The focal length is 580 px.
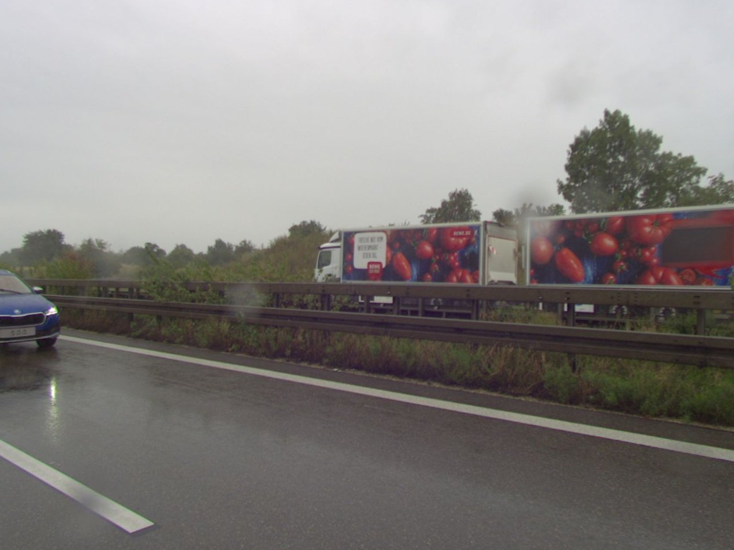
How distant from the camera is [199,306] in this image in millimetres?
11402

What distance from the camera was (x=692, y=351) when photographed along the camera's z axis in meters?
5.89

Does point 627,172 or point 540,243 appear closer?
point 540,243

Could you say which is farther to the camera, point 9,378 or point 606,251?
point 606,251

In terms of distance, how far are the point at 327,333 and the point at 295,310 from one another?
2.24m

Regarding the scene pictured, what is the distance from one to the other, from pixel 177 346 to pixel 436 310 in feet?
16.4

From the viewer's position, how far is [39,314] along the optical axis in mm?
10573

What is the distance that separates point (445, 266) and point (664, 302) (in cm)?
1673

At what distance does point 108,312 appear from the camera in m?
13.7

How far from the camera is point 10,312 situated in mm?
10218

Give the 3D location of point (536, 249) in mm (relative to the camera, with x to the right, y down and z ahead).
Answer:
(6016, -910, 20858)

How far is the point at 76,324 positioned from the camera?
1478cm

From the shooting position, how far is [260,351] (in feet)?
32.0

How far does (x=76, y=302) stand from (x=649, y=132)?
1924 inches

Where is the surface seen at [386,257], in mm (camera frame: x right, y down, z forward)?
(830, -716, 24933)

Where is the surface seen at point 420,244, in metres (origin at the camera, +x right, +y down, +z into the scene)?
(2.19, -1.20, 23.79)

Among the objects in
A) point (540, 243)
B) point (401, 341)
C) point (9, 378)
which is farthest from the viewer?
point (540, 243)

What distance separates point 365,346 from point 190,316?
180 inches

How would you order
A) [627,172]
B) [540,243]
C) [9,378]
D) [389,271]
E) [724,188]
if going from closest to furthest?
[9,378] < [540,243] < [389,271] < [724,188] < [627,172]

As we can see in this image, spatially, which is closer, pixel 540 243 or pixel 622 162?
pixel 540 243

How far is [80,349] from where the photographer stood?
11002 mm

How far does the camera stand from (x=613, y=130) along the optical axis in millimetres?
51121

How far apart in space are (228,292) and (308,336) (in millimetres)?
1920
